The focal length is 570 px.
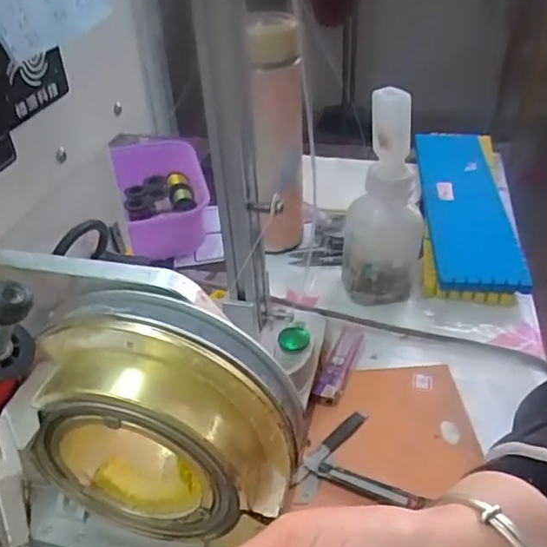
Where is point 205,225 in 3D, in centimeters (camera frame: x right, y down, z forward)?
(-7.1, -5.0, 59.2)

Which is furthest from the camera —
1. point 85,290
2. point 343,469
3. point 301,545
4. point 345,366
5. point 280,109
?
point 280,109

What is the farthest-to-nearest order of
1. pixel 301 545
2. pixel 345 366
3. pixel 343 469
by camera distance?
pixel 345 366
pixel 343 469
pixel 301 545

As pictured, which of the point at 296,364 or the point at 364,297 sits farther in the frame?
the point at 364,297

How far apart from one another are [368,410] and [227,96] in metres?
0.244

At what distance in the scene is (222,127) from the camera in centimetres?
36.6

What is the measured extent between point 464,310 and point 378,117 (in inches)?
7.67

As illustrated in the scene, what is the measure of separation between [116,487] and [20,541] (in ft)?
0.193

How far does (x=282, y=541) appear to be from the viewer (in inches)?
7.33

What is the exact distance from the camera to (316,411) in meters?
0.420

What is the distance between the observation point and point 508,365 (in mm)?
448

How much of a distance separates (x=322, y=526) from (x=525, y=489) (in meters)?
0.083

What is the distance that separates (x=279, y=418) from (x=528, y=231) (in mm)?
2042

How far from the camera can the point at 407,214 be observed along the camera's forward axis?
1.591ft

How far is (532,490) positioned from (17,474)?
188 millimetres

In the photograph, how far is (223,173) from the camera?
38.4 cm

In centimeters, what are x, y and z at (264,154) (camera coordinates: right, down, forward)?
(-0.8, -11.1, 52.7)

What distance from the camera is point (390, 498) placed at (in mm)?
364

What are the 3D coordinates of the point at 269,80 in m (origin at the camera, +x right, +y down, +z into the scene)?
(-0.003, -0.164, 0.479)

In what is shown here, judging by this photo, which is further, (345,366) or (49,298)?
(345,366)

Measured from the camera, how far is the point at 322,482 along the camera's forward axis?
0.377 meters

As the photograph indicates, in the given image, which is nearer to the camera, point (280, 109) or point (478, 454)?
point (478, 454)

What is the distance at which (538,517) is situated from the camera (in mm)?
203
